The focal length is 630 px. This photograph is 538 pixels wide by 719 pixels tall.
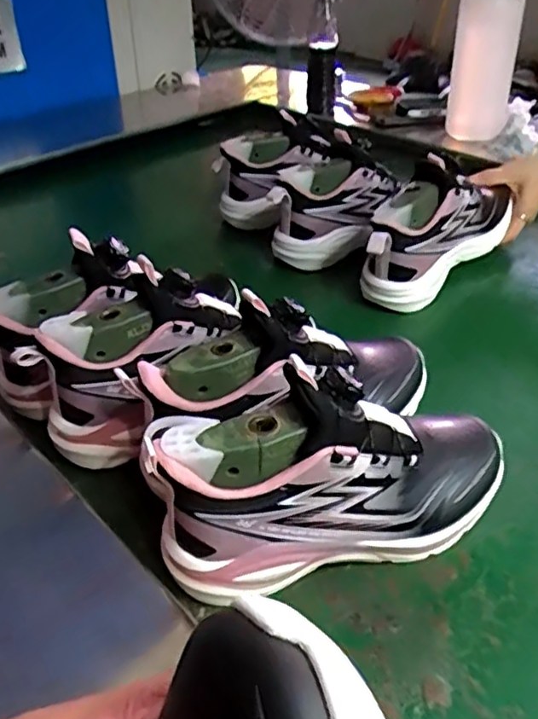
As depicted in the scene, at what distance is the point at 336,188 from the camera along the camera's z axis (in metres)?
0.714

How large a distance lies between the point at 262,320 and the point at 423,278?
0.279 m

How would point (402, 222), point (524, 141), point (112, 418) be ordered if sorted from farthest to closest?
point (524, 141), point (402, 222), point (112, 418)

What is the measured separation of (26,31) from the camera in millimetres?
1075

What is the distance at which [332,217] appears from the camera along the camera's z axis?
28.41 inches

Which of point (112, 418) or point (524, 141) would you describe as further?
point (524, 141)

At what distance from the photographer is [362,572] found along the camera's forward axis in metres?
0.435

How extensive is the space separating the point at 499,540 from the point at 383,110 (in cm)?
83.7

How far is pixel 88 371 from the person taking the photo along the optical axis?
1.560 ft

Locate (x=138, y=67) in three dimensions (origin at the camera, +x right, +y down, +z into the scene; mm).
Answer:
(-249, -558, 1181)

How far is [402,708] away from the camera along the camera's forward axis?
0.365 m

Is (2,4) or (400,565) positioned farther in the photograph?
(2,4)

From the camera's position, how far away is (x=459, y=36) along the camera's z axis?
2.931 ft

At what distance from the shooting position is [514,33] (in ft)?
2.864

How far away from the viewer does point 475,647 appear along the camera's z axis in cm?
39.2

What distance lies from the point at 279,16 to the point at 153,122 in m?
0.373

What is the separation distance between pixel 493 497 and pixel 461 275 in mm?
323

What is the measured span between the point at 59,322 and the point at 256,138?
0.436m

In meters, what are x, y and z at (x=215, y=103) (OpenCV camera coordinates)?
(-0.113, -0.539, 1.308)

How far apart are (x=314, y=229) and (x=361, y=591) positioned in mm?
425

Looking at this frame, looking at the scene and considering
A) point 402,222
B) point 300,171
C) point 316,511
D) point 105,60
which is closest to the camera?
point 316,511

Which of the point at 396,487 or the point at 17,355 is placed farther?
the point at 17,355

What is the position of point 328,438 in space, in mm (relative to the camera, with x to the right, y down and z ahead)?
(36, 48, 382)
